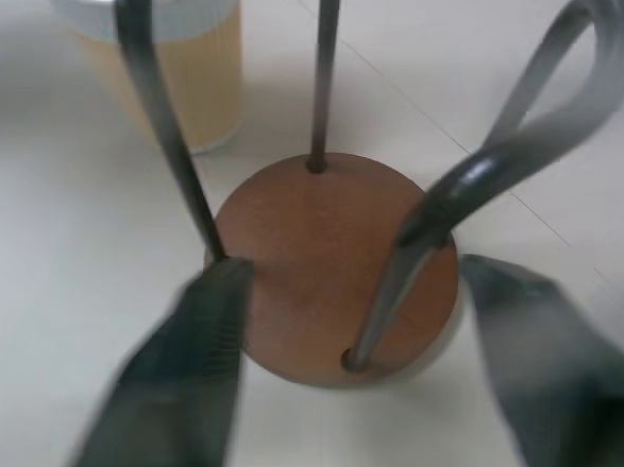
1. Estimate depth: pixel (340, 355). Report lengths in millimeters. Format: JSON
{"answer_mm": 162}
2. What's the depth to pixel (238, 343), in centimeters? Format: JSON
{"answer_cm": 8.3}
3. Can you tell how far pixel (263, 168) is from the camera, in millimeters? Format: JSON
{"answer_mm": 210}
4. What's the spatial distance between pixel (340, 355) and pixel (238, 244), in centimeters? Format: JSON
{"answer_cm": 6.3}
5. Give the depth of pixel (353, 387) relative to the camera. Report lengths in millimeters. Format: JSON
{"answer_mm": 161}
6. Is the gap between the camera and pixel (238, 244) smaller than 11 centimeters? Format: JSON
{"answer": false}
